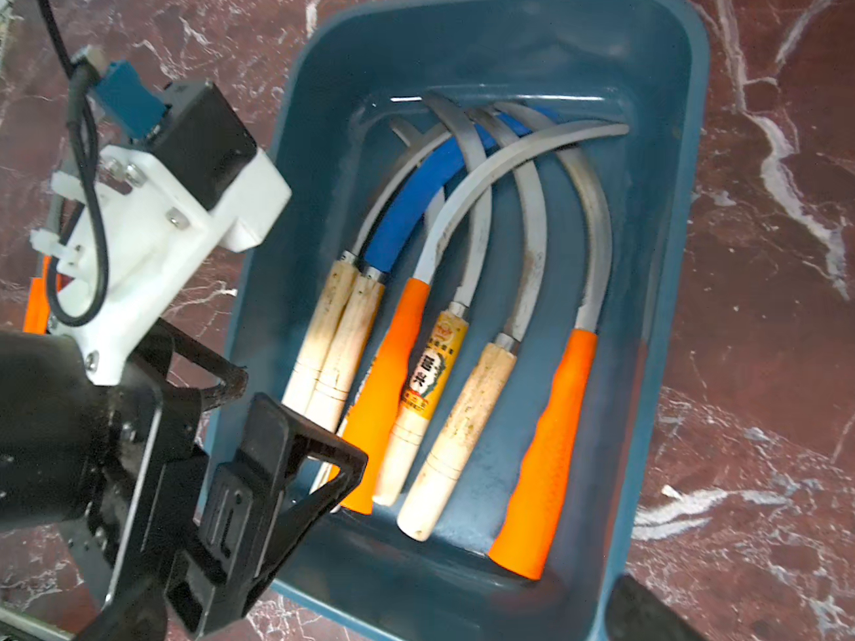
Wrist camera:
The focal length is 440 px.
How far above or below the gripper's pointing line does the shallow dark teal plastic tray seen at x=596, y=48 sit in the in-hand camera, in cm? A rough figure will do. Use a full sentence.
The up/down move of the end effector in its own frame that lines it up with the shallow dark teal plastic tray is 12 cm up.
How far in front of the tool tip does the shallow dark teal plastic tray sit along the tool axis, ignoring sideways offset, in cm? A rough figure will do. Use a full sentence.
Along where the gripper points, the separation between its tips and the shallow dark teal plastic tray is 26 cm.
Would the gripper still be short of the orange-handled sickle seen at x=534, y=507 after advancing 30 cm in the direction it points? Return a boolean.
false
how far from the orange handle seen at x=521, y=547 are the gripper tips right now
[cm] A rough figure will do. Use a full sentence.
The orange handle seen at x=521, y=547 is located 20 cm from the end effector's fingertips.
The shallow dark teal plastic tray is on the left or the right of the end effector? Use a full sentence.
To reach the shallow dark teal plastic tray, the hand has to go right.
How far to the side of the end effector does the orange-handled sickle seen at x=534, y=507 lie, in cm? A rough figure will do. Use a full sentence.
To be in line with the orange-handled sickle seen at x=534, y=507, the fingertips should slide 9 cm right.
